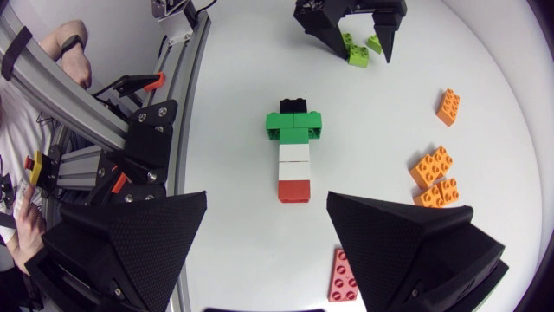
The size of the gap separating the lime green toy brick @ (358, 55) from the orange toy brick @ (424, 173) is 0.165 m.
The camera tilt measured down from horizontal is 69 deg.
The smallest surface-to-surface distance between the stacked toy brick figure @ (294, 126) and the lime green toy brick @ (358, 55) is 0.121 m.
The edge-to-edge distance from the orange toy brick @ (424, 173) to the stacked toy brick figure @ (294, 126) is 0.121 m.
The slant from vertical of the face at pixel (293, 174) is 89 deg.
